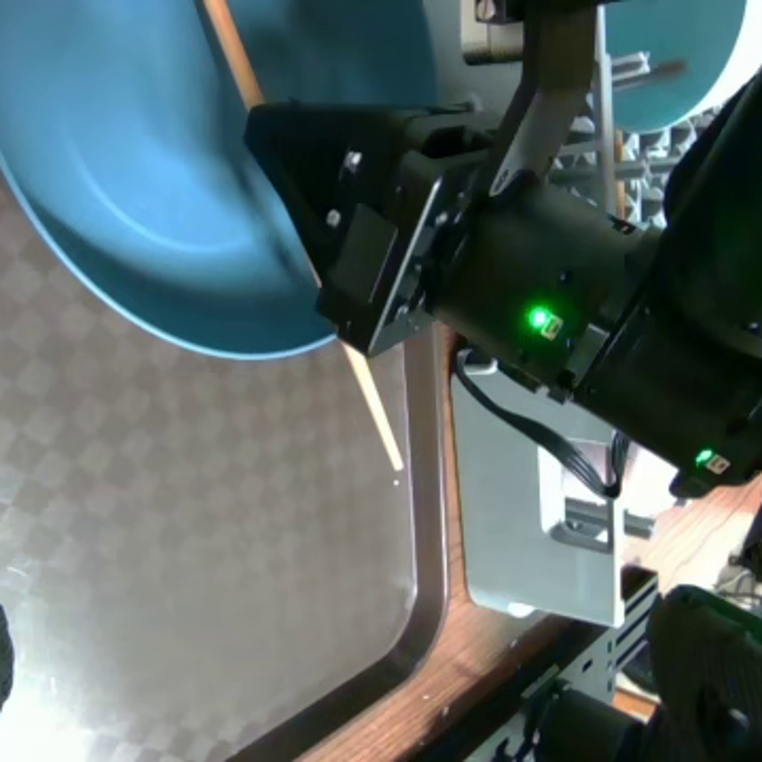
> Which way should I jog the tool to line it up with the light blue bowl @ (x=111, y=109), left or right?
Left
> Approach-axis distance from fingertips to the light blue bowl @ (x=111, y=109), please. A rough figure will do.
21 centimetres
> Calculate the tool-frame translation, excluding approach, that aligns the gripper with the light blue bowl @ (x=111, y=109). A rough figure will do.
8 centimetres left, 5 centimetres up
